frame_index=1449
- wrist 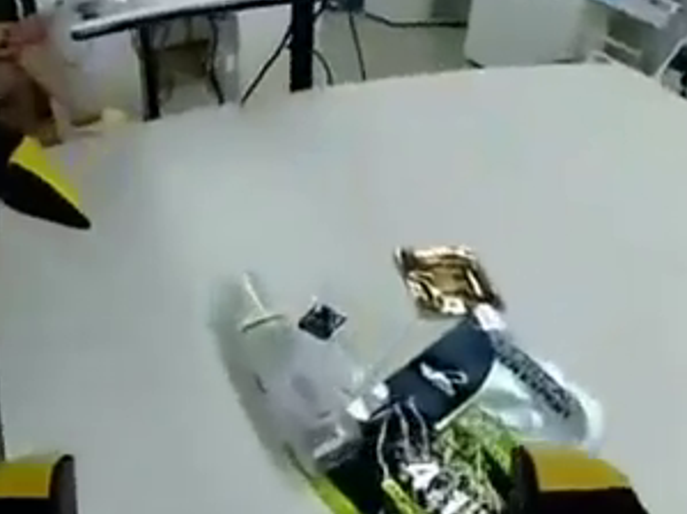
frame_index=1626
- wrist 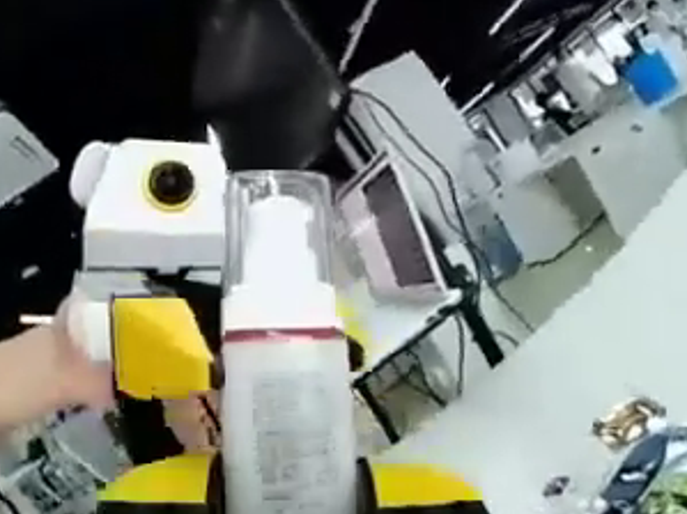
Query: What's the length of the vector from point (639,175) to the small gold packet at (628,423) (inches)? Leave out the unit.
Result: 102.9
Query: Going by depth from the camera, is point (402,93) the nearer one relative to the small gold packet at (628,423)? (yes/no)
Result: No.
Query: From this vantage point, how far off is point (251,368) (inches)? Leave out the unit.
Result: 3.9
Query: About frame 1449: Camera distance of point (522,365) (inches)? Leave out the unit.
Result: 11.0
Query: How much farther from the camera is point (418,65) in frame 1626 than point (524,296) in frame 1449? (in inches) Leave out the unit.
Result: 168.2
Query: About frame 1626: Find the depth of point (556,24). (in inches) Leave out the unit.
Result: 195.2
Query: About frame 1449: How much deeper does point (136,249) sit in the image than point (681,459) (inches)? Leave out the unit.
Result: 3.9
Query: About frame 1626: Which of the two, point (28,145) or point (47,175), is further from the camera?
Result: point (47,175)
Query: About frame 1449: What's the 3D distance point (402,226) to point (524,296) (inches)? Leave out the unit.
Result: 4.3
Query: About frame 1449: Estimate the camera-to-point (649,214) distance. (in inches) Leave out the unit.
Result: 17.0
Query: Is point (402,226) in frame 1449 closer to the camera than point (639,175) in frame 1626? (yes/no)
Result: Yes.
